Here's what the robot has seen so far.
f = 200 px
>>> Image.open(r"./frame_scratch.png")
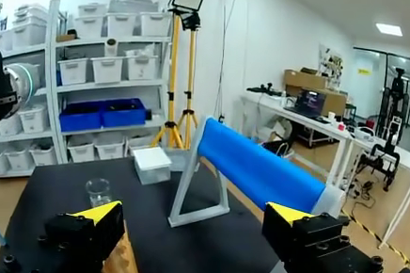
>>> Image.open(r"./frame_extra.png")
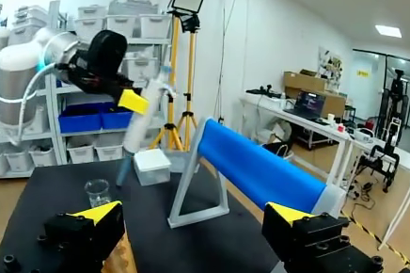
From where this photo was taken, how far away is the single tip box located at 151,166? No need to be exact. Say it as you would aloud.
twenty-four inches
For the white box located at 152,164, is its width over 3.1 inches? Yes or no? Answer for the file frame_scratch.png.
yes
